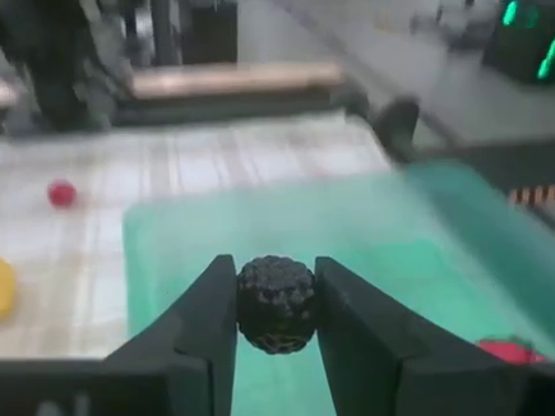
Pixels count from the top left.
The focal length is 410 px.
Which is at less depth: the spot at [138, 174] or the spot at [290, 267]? spot at [290, 267]
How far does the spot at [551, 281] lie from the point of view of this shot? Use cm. 27.6
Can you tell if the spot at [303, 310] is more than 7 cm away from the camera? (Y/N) Y.
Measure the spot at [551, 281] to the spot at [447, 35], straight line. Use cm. 392.9
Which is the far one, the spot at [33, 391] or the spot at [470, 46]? spot at [470, 46]
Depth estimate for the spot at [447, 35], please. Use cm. 368.7
